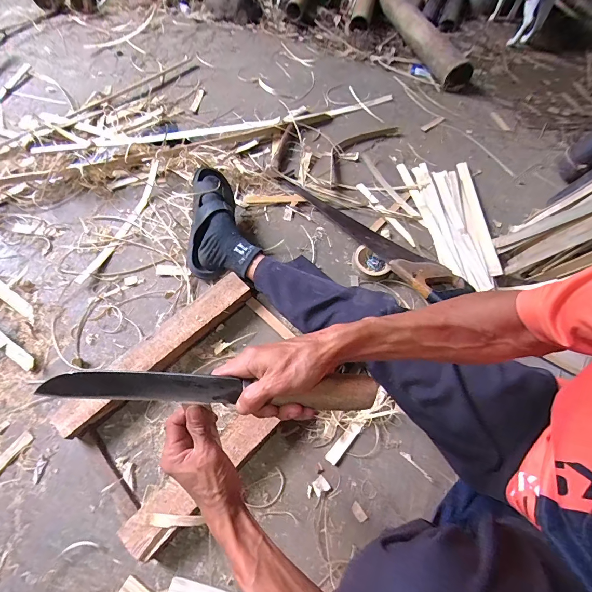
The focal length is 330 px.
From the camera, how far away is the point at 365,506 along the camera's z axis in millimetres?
524

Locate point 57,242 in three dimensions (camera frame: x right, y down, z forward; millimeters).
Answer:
(-534, -119, 744)

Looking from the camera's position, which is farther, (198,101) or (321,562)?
(198,101)

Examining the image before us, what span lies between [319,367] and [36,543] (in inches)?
21.42

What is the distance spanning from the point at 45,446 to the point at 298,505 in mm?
425

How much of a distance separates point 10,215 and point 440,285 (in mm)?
978

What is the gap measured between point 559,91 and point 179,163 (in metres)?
1.37

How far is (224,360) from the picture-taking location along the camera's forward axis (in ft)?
2.03

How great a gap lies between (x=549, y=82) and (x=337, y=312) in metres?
1.41

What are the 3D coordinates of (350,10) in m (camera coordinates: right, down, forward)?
(0.241, -1.256, 1.462)

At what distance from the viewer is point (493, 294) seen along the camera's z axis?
0.33 meters

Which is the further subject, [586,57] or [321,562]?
[586,57]

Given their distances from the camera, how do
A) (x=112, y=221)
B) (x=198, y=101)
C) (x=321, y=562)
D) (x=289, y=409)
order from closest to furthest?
(x=289, y=409) < (x=321, y=562) < (x=112, y=221) < (x=198, y=101)

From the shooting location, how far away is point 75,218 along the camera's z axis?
0.78 metres

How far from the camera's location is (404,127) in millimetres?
1015

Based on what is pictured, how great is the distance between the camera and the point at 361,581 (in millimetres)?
194

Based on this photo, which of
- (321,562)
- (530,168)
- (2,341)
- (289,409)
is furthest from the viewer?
(530,168)

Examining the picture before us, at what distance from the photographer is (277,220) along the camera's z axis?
0.80 metres

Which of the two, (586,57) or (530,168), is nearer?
(530,168)

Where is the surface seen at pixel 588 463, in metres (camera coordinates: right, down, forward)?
(0.240, 0.138, 0.274)

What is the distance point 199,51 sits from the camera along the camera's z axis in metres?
1.21

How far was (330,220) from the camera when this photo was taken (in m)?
0.79

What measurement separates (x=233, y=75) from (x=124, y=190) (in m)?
0.59
